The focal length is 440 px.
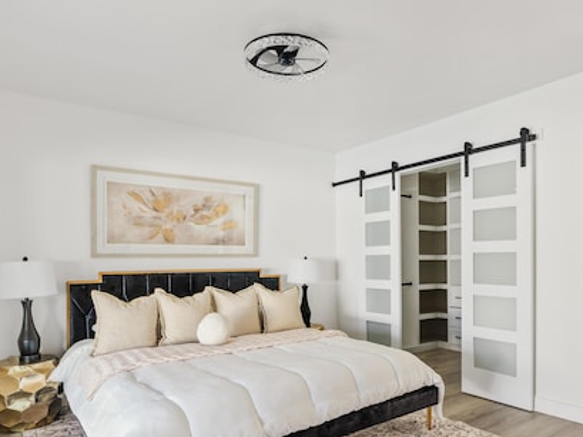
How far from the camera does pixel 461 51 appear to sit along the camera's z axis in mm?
2935

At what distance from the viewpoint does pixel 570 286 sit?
3.16 m

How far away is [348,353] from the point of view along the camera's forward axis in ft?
9.72

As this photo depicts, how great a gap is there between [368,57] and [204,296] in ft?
7.82

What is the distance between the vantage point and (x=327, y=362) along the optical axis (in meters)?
2.76

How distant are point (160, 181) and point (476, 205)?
9.87ft

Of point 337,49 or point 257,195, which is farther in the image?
point 257,195

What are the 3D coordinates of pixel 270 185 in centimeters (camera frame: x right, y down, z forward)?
(-23, -37, 520)

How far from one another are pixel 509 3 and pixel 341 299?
391 centimetres

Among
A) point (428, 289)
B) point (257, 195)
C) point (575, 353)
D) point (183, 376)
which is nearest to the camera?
point (183, 376)

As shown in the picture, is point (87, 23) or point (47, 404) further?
point (47, 404)

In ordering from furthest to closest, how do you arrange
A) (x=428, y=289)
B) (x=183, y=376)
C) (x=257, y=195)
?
(x=428, y=289)
(x=257, y=195)
(x=183, y=376)

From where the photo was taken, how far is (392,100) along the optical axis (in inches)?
152

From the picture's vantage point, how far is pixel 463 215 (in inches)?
157

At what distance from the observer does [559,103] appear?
10.9 feet

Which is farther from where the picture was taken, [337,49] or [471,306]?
[471,306]

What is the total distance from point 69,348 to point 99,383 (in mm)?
1362

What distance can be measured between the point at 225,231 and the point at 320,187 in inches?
56.4

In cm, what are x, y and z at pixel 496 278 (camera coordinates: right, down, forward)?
(178, 52, 366)

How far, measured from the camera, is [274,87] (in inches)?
144

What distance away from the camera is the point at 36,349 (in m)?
3.50

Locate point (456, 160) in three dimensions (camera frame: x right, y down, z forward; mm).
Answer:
(1606, -562, 4189)

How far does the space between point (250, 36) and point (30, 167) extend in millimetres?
2318
